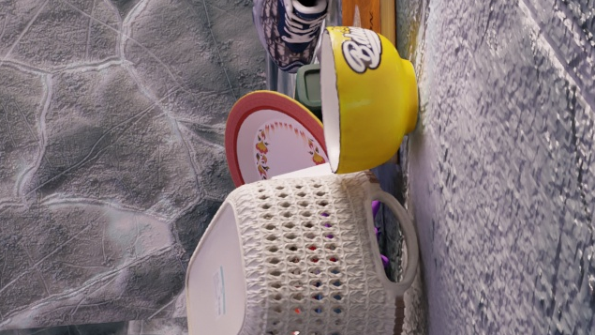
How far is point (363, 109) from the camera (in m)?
0.65
